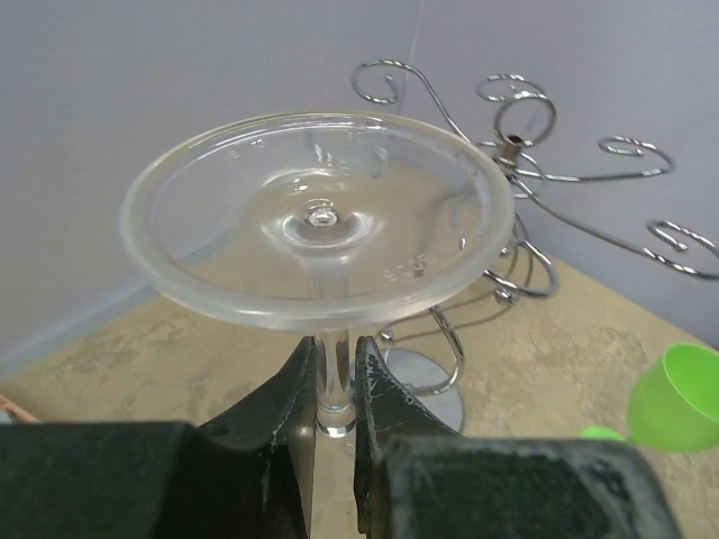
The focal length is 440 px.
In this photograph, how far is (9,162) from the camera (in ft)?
1.247

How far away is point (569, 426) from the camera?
515 millimetres

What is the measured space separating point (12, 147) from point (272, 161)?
41.0 centimetres

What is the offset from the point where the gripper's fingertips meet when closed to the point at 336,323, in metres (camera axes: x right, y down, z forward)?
(0.004, -0.017, -0.083)

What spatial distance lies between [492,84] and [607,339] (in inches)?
17.20

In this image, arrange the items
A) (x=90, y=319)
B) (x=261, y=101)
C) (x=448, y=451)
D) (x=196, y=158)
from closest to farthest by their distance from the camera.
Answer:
1. (x=448, y=451)
2. (x=196, y=158)
3. (x=90, y=319)
4. (x=261, y=101)

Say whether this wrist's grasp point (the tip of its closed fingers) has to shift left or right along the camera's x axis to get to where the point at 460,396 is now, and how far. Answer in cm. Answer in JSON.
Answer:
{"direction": "right", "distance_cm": 11.9}

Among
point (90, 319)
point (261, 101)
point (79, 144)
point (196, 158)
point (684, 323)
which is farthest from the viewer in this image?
point (684, 323)

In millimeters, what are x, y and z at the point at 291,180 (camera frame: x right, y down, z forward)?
(-16, -20, 93)

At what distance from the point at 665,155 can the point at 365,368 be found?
2.126 feet

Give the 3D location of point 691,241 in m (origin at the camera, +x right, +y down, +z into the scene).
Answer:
(0.477, -0.046, 0.631)

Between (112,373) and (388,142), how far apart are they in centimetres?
49.3

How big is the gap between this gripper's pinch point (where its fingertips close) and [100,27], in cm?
40.3

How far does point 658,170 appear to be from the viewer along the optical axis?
1.958ft

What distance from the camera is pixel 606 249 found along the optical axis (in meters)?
0.717

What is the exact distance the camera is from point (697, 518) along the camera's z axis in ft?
1.511

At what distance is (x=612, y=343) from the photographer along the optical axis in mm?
619

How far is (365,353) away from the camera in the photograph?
123 mm

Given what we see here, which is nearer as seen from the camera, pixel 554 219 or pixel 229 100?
pixel 229 100

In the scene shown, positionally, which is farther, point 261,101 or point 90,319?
point 261,101

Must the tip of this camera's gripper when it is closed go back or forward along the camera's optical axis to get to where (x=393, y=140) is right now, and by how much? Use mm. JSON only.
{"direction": "back", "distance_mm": 51}

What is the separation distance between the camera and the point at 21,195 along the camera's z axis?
402 mm

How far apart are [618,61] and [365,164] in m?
0.653

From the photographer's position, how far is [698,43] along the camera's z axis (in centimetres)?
52.5

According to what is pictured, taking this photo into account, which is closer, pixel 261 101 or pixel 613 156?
pixel 261 101

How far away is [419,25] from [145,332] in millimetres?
651

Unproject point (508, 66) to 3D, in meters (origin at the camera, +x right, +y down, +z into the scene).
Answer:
(0.225, -0.325, 0.682)
